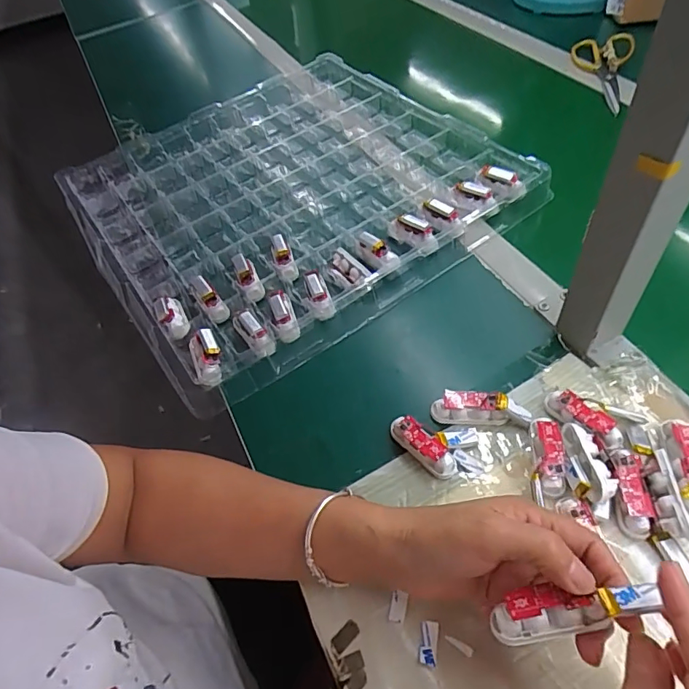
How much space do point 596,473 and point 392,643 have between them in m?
0.181

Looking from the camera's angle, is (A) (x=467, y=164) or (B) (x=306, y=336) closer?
(B) (x=306, y=336)

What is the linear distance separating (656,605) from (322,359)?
0.312 metres

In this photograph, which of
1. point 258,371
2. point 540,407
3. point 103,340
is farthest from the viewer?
point 103,340

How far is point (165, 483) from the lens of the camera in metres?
0.344

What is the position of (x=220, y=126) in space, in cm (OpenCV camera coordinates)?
(-18.9, -33.1, 73.6)

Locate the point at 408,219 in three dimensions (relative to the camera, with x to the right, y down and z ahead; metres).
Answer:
(0.070, -0.138, 0.535)

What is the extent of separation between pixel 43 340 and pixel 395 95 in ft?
5.145

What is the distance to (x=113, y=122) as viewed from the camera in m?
0.808

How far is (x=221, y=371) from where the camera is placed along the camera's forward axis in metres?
0.445

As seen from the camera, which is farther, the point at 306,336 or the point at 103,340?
the point at 103,340

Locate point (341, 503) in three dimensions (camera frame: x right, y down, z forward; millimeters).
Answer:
(-2, 105, 320)

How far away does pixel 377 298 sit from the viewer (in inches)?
19.44

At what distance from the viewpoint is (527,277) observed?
0.546 m

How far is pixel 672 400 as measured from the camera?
0.388 m

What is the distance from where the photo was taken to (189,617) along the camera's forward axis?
1.367 feet

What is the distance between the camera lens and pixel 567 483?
354mm

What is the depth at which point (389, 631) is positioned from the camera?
1.051ft

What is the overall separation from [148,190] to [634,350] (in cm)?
62.1

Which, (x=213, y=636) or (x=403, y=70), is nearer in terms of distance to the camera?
(x=213, y=636)

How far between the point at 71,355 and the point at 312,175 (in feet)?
4.792

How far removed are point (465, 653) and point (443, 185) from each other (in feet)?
1.535

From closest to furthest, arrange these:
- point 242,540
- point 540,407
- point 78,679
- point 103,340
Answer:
1. point 78,679
2. point 242,540
3. point 540,407
4. point 103,340
